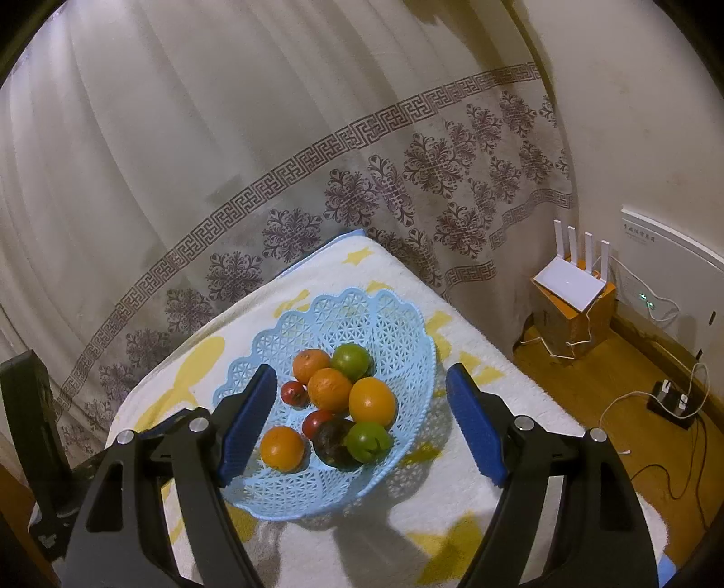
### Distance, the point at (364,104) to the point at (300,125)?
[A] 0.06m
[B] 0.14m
B

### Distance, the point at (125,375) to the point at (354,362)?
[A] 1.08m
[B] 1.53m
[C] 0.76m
C

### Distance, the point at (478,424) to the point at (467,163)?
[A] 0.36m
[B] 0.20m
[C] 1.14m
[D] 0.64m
D

